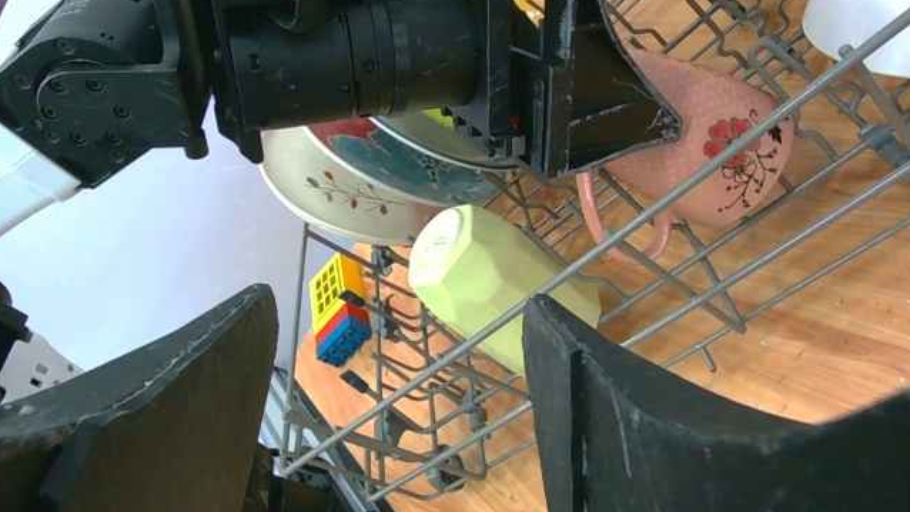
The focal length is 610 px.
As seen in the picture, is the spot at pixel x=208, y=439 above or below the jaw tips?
Below.

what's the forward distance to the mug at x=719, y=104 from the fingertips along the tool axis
About 17.0 cm.

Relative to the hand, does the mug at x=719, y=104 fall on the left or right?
Right.

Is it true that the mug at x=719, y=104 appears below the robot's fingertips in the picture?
No.

